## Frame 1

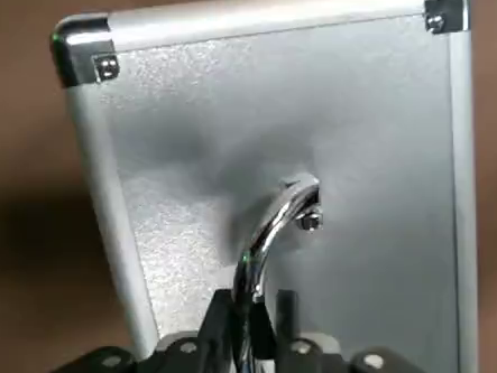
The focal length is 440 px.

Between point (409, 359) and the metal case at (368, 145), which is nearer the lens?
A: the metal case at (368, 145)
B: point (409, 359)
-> A
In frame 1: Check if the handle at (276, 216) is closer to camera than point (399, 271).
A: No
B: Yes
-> B
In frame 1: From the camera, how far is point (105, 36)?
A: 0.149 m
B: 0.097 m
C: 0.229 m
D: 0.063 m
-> A
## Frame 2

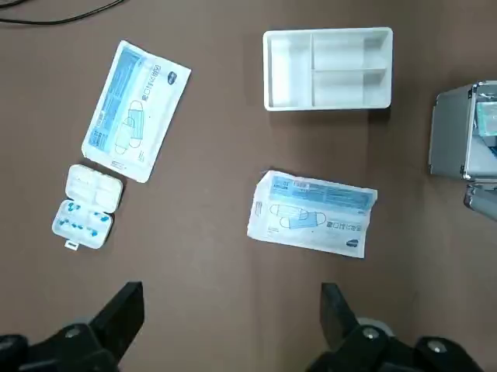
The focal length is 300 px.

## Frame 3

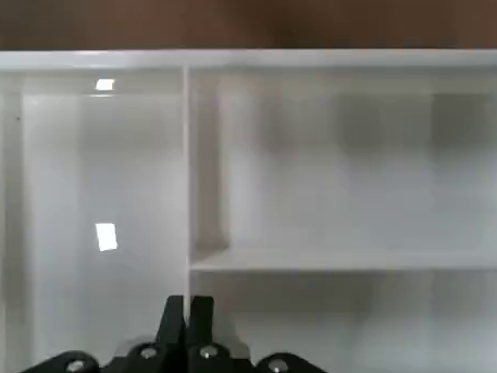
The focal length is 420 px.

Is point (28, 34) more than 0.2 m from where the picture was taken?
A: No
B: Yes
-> B
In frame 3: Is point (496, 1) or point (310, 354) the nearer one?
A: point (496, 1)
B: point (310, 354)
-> B
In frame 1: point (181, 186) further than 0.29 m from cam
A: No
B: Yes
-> A
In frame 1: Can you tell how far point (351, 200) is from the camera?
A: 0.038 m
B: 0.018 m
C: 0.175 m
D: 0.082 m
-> C
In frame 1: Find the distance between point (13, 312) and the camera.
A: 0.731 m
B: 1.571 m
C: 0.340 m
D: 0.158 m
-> C
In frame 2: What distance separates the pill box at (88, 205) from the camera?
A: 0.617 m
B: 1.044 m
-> A
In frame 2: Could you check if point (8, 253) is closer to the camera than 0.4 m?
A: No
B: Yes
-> A
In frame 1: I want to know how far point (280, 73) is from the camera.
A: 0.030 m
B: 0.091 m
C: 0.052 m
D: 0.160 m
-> D
